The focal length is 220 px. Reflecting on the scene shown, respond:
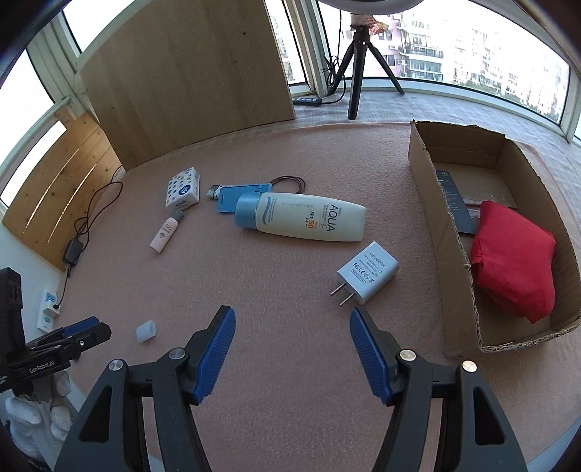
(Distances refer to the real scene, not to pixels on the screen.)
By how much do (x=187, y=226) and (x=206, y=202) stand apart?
4.7cm

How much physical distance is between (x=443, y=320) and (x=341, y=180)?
0.203 metres

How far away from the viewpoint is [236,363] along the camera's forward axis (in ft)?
0.629

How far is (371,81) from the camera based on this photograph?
399mm

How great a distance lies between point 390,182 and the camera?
0.253m

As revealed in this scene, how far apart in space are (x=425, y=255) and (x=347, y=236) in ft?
0.274

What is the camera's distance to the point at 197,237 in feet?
0.939

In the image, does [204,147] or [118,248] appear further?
[204,147]

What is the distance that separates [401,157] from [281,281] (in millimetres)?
238

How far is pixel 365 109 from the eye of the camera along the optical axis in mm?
364

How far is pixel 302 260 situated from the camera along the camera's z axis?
9.07 inches

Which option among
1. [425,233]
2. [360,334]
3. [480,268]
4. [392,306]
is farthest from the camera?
[425,233]

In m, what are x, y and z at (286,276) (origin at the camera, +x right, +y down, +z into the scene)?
(-0.005, 0.024, 0.226)

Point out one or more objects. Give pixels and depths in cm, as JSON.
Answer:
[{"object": "blue cap", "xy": [246, 210], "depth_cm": 24.6}]

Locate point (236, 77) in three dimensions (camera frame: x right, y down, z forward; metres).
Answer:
(-0.106, -0.338, 0.327)

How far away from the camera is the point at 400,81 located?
38.0 cm

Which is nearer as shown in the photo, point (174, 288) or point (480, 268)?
point (480, 268)

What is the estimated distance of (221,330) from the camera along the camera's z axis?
3.67 inches
